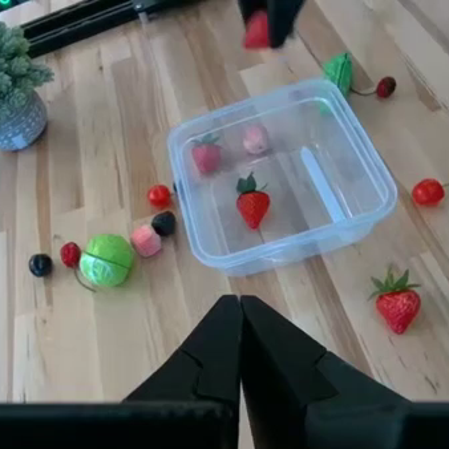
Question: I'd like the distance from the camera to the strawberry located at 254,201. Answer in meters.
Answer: Around 0.414 meters.

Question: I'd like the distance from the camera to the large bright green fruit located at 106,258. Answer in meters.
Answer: Around 0.404 meters.

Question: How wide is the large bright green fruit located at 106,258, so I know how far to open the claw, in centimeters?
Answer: Around 4.4 centimeters.

